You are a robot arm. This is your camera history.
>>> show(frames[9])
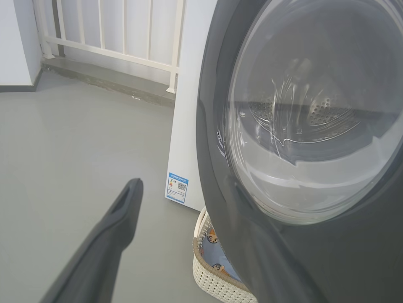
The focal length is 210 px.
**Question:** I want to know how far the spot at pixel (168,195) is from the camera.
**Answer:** 67.7 centimeters

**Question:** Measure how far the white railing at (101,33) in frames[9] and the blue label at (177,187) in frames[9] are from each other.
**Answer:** 111.0 centimeters

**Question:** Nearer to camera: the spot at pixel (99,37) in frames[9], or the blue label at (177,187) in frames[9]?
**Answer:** The blue label at (177,187) in frames[9]

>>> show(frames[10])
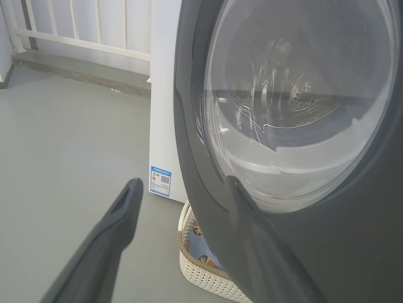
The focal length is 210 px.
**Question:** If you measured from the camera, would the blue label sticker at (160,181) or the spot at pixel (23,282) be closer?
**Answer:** The spot at pixel (23,282)

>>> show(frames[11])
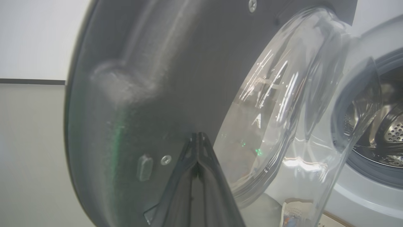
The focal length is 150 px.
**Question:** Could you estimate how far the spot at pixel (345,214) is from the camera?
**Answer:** 41.1 centimeters

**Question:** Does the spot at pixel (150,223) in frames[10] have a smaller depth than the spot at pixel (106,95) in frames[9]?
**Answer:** Yes

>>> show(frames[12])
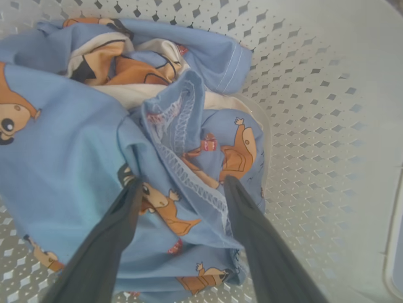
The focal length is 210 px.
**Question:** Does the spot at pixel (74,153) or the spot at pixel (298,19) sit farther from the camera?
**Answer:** The spot at pixel (298,19)

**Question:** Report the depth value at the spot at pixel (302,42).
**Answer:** 12.2 centimeters

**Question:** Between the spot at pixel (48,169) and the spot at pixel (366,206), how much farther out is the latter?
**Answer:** 4.8 centimeters

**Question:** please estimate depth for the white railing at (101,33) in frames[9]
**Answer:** 118.4 centimeters

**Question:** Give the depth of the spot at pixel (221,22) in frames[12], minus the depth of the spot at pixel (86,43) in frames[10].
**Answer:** -102.0 centimeters

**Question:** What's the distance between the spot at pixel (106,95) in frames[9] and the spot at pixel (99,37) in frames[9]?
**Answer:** 35.7 centimeters

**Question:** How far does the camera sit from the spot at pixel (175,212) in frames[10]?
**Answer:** 63.9 centimeters

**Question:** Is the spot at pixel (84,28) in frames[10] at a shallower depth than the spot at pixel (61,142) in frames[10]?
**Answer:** No

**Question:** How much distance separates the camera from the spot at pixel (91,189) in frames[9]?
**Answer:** 66.9 centimeters

